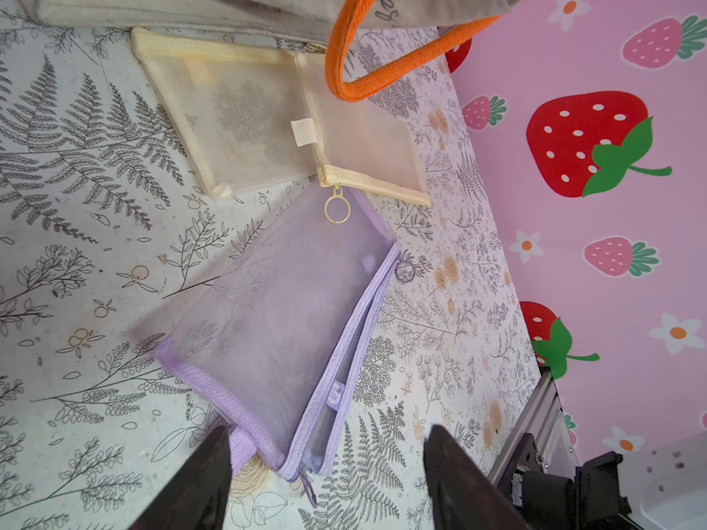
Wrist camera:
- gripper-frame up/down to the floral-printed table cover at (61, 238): Up 2.1 centimeters.
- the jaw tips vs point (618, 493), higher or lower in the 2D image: Higher.
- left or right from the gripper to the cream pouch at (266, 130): Left.
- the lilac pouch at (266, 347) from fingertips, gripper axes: Left 4.9 centimeters, then down 7.2 centimeters, then forward 11.6 centimeters.
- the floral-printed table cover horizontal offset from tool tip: Left 14.3 centimeters.
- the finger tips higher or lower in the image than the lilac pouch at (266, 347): Lower.
